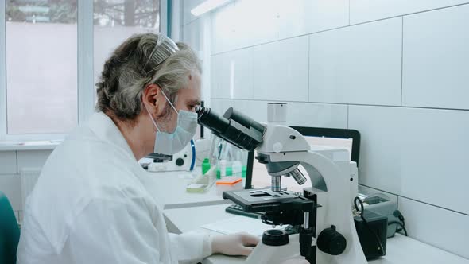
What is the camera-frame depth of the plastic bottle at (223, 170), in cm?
243.4
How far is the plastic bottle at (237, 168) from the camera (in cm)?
249.8
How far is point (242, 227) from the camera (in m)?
1.607
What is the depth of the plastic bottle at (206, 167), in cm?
246.9
